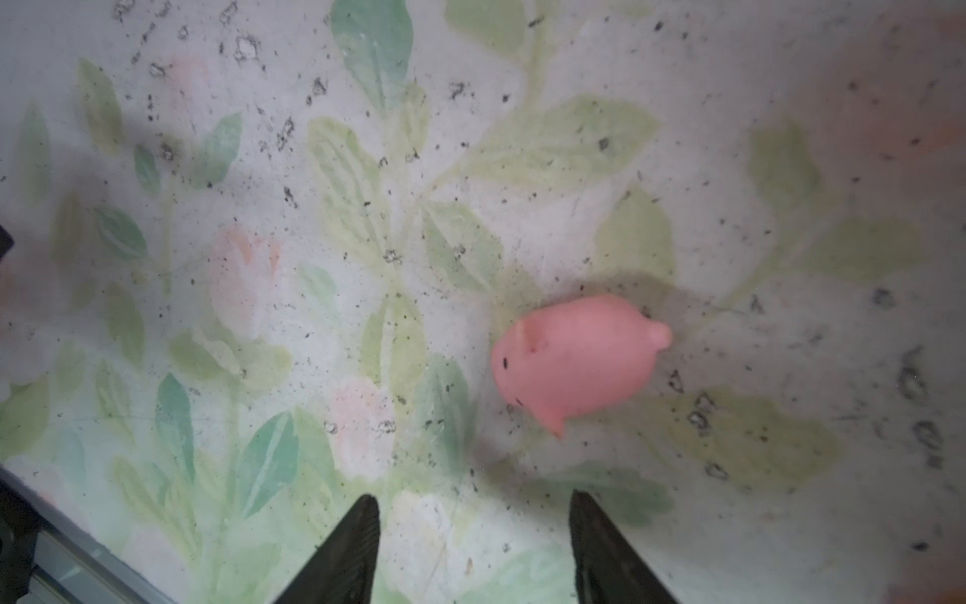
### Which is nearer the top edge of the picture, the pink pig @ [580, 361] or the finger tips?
The pink pig @ [580, 361].

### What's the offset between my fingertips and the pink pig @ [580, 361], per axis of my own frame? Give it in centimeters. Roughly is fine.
3cm right, then 4cm up, then 1cm forward.

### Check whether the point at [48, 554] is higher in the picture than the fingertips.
No.

